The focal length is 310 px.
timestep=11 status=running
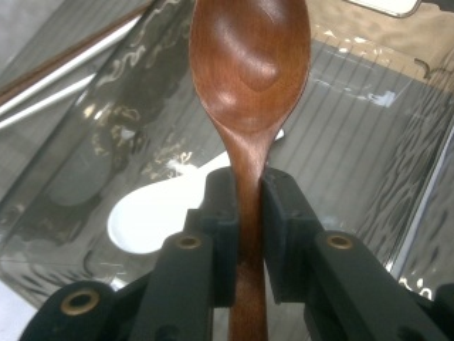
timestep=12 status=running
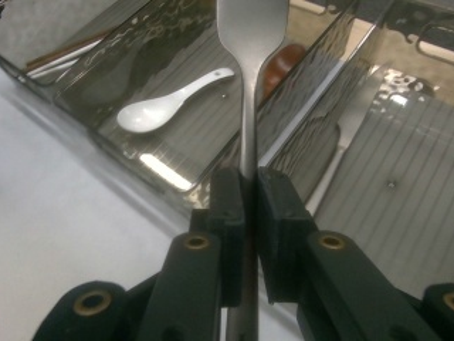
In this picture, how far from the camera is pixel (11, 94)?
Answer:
14.4in
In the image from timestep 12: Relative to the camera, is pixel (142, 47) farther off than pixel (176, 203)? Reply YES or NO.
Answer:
YES
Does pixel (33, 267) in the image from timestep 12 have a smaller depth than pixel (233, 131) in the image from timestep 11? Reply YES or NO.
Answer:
NO
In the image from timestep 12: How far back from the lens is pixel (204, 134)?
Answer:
12.2in
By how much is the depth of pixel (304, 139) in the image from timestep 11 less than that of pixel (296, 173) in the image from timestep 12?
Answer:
2.2in
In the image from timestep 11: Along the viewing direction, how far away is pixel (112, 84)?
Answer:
6.7in
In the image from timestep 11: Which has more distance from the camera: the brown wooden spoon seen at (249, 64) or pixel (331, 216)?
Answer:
pixel (331, 216)
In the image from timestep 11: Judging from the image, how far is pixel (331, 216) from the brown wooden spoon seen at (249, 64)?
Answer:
5.9in
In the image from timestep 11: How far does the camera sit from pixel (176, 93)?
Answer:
9.2in
